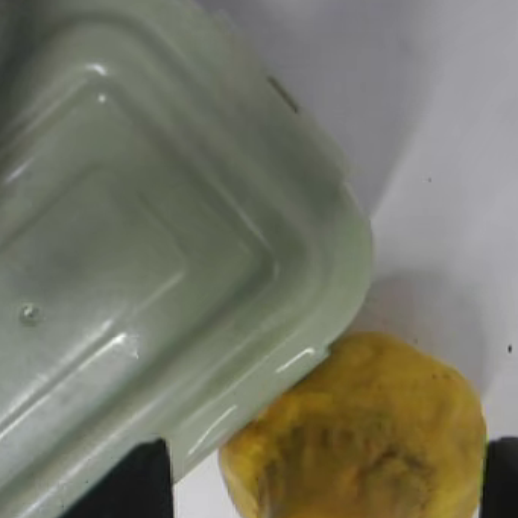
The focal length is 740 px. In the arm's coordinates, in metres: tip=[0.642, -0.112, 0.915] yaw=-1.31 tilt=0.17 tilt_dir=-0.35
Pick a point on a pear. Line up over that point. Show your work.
Pear: at (362, 454)
Where the gripper would land: (293, 355)
Error right in the image ≈ 0.016 m
Error up in the image ≈ -0.023 m
Image right, in the arm's axes = (cos(yaw), sin(yaw)) = (cos(-1.31), sin(-1.31)) = (0.258, -0.966)
Image up, in the arm's axes = (-sin(yaw), cos(yaw)) = (0.966, 0.258)
Move = error right × image right + error up × image up = 0.016 × (0.258, -0.966) + (-0.023) × (0.966, 0.258) = (-0.018, -0.021) m
Goal = tip + move = (0.642, -0.112) + (-0.018, -0.021) = (0.624, -0.133) m
Distance to move = √((-0.018)² + (-0.021)²) = 0.028 m
Already lined up (within 0.02 m)? 0.028 ≥ 0.02, so no
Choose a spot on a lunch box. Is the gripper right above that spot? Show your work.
Lunch box: at (75, 287)
Where the gripper would land: (293, 355)
Error right in the image ≈ -0.052 m
Error up in the image ≈ 0.019 m
Image right, in the arm's axes = (cos(yaw), sin(yaw)) = (cos(-1.31), sin(-1.31)) = (0.258, -0.966)
Image up, in the arm's axes = (-sin(yaw), cos(yaw)) = (0.966, 0.258)
Move = error right × image right + error up × image up = -0.052 × (0.258, -0.966) + 0.019 × (0.966, 0.258) = (0.005, 0.055) m
Goal = tip + move = (0.642, -0.112) + (0.005, 0.055) = (0.647, -0.057) m
Distance to move = √(0.005² + 0.055²) = 0.055 m
Lined up (within 0.02 m)? 0.055 ≥ 0.02, so no
